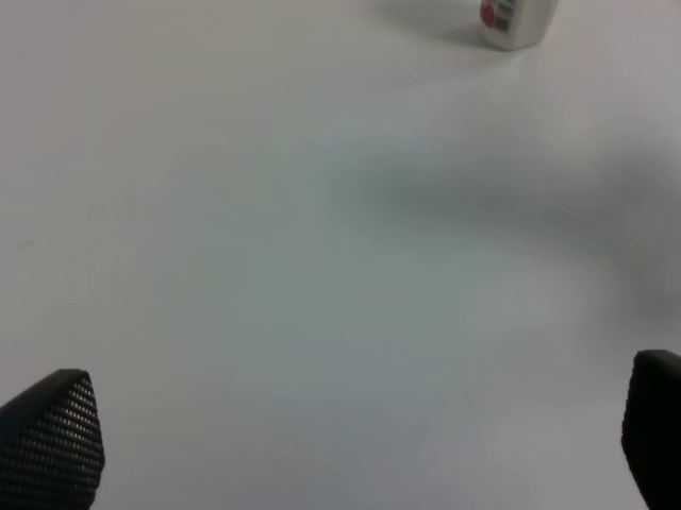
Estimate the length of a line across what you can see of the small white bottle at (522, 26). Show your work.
Actual size ~ 5.5 cm
Endpoints: (480, 26), (549, 26)
Apparent size = 549 - 480 = 69 px
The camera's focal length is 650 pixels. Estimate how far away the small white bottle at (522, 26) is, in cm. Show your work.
Depth = focal length * actual size / apparent size = 650 * 5.5 / 69 = 51.8 cm
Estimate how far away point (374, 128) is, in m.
0.486
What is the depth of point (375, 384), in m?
0.376
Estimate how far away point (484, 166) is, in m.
0.466
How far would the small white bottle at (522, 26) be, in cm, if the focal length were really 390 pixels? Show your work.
Depth = focal length * actual size / apparent size = 390 * 5.5 / 69 = 31.1 cm
